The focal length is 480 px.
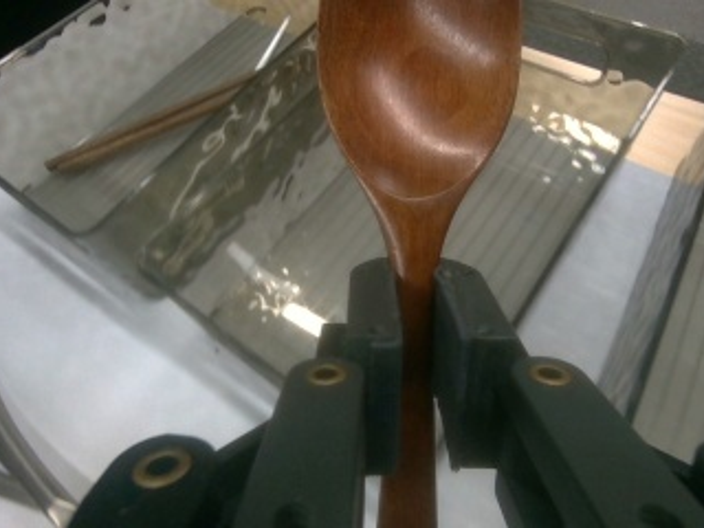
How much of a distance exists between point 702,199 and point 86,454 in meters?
0.318

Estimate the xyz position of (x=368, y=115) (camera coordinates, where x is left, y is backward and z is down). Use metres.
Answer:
(-0.003, -0.081, -0.025)

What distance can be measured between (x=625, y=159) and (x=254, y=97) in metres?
0.235

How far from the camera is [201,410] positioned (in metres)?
0.255

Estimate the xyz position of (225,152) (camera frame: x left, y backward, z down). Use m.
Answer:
(0.070, -0.268, -0.062)

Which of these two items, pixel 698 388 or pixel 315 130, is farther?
pixel 315 130

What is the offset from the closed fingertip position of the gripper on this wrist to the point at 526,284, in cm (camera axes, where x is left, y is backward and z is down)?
(-8.5, -15.2, 0.5)

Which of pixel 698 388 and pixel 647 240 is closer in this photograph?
pixel 698 388

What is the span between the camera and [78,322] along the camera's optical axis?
29.1cm

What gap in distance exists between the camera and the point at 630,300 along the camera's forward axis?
252 mm

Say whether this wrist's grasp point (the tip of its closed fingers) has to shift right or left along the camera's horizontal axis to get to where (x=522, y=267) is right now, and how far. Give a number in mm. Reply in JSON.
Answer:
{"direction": "right", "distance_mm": 85}

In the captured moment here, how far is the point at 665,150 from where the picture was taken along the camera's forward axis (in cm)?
30.1

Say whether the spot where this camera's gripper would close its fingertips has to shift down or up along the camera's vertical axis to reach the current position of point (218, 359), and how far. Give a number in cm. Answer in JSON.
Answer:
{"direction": "down", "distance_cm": 4.6}

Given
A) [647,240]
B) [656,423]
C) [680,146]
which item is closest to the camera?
[656,423]

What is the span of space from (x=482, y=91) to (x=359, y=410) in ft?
0.182

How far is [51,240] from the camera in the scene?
0.323 m

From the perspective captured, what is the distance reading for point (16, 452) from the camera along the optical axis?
0.824 feet

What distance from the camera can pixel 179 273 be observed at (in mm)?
251

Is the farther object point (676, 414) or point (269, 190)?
point (269, 190)

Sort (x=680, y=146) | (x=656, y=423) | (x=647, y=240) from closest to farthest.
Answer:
(x=656, y=423) → (x=647, y=240) → (x=680, y=146)

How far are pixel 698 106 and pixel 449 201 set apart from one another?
1.102 feet

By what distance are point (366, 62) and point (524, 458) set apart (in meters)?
0.066

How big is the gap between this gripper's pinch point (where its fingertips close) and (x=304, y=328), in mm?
164

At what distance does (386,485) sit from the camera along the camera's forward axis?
0.087 m

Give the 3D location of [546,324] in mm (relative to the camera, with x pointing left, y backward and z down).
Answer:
(-105, -254, 33)

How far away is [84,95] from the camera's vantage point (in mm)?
346

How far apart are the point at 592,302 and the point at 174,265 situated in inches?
8.84
